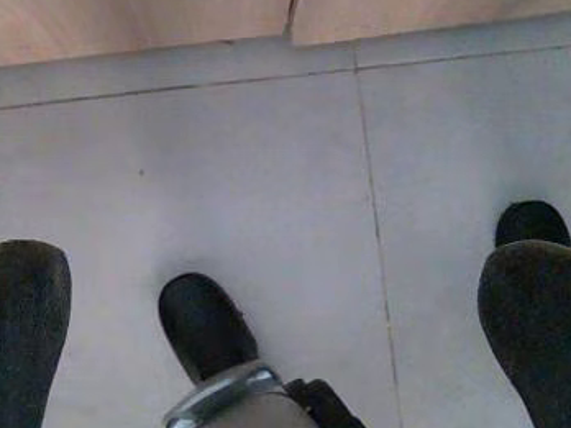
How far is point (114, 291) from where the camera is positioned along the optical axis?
639mm

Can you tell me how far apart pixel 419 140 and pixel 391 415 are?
0.270 meters

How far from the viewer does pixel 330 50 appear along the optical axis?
0.669 metres

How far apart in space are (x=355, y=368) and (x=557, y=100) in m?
0.331

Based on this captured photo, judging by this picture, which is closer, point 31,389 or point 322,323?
point 31,389

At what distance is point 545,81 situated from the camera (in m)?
0.686

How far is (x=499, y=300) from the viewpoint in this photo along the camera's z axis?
0.329ft

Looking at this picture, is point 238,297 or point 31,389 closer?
point 31,389

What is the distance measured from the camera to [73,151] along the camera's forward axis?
0.641 metres

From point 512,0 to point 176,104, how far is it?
31.7 cm

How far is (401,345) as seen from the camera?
2.173ft

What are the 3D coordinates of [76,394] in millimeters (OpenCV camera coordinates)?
(-202, 174, 632)

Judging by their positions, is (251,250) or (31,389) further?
(251,250)

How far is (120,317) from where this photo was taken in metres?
0.639

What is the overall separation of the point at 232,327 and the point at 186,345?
4.4cm

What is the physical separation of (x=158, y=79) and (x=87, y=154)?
101mm

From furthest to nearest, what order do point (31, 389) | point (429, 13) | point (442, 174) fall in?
point (442, 174), point (429, 13), point (31, 389)

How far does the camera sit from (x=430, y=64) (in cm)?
67.7

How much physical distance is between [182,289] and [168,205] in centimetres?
8.6

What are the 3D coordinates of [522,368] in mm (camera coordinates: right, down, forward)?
(32, 21, 94)

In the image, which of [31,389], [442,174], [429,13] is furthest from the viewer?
[442,174]

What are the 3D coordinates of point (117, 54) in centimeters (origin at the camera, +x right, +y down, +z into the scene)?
(-16.5, -15.6, 64.9)

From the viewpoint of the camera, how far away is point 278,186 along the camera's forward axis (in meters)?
0.659
